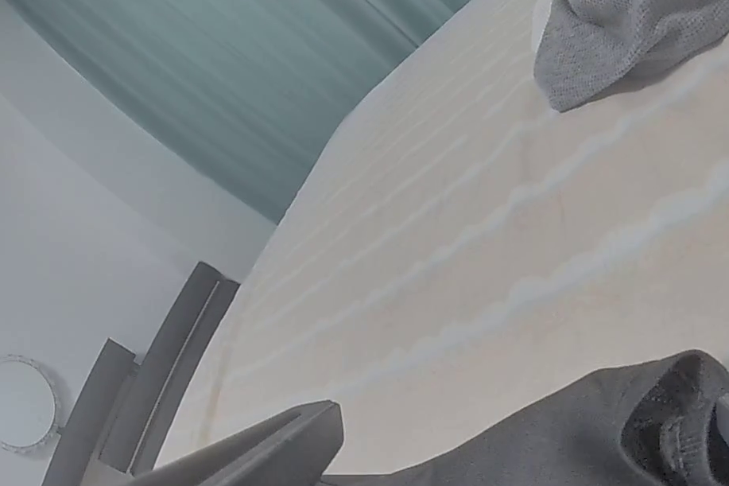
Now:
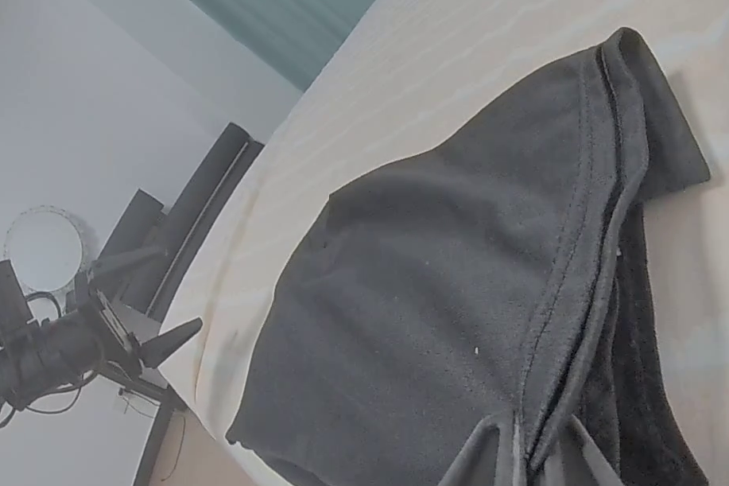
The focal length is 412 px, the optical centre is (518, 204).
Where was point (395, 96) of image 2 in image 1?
[362, 302]
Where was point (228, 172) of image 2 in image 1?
[202, 312]
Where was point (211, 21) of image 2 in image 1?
[174, 156]
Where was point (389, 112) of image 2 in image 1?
[356, 329]
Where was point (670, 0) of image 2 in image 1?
out of view
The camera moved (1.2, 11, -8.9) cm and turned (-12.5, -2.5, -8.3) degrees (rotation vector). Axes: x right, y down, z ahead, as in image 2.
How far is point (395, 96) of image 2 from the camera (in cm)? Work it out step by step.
Same point in image 1: (362, 302)
Lens distortion: too large to triangulate
Depth by eye ≈ 44.7 cm
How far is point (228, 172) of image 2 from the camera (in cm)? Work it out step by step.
Same point in image 1: (202, 312)
Lens distortion: too large to triangulate
Depth by eye ≈ 210.0 cm
